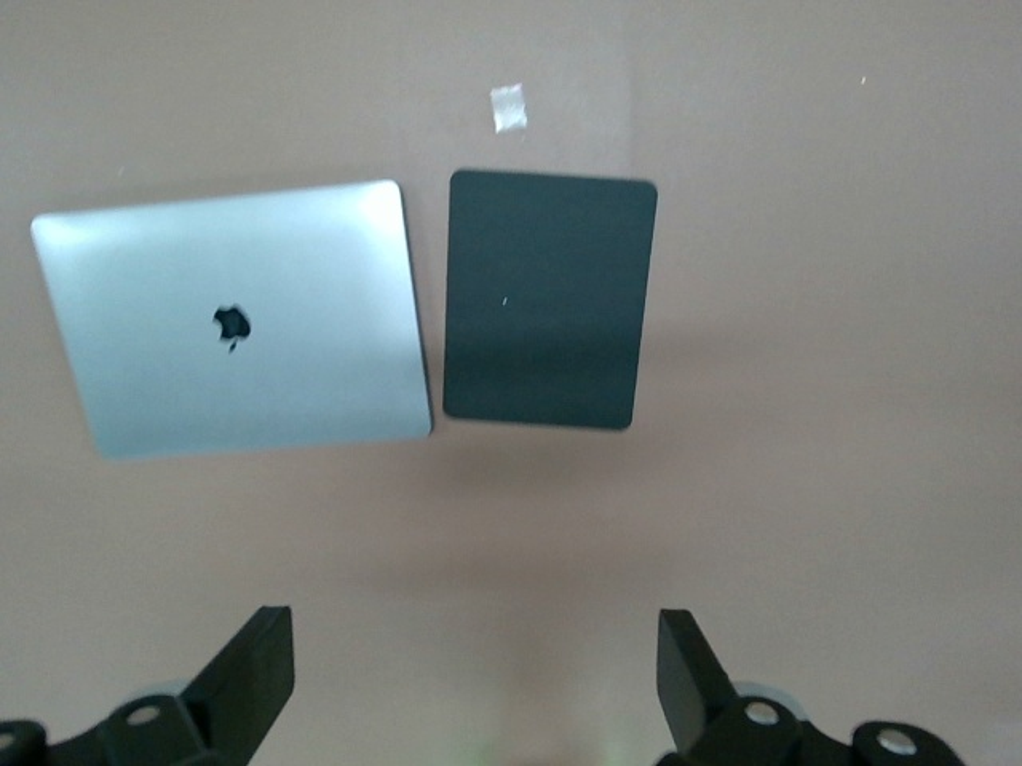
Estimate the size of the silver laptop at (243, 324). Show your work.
Real size: about 30.3 cm
Edge pixels: (64, 342), (413, 307)
Apparent size = sqrt((413 - 64)^2 + (342 - 307)^2) = 351 px
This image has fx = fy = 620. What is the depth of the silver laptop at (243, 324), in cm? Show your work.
Depth = focal length * real size / apparent size = 620 * 30.3 / 351 = 53.5 cm
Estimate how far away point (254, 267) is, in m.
0.50
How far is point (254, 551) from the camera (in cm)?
57.8
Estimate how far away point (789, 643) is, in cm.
58.5
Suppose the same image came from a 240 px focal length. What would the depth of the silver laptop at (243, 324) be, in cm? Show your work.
Depth = focal length * real size / apparent size = 240 * 30.3 / 351 = 20.7 cm
